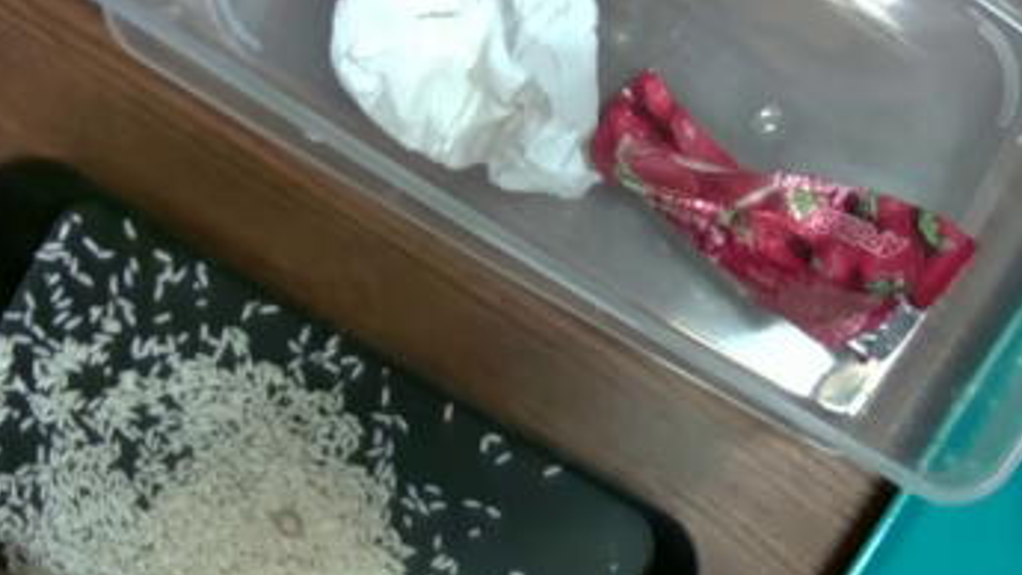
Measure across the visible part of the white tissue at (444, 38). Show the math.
True span: about 8.3 cm
Edges: (333, 38), (593, 38)
Span in pixels = 593 - 333 = 260 px
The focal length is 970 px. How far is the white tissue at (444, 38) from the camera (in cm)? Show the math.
Distance from the camera = focal length * true span / span in pixels = 970 * 8.3 / 260 = 31.0 cm
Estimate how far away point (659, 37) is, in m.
0.345
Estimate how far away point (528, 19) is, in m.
0.307
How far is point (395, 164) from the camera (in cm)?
33.3
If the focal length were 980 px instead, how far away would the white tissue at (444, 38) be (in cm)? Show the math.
Distance from the camera = focal length * true span / span in pixels = 980 * 8.3 / 260 = 31.3 cm
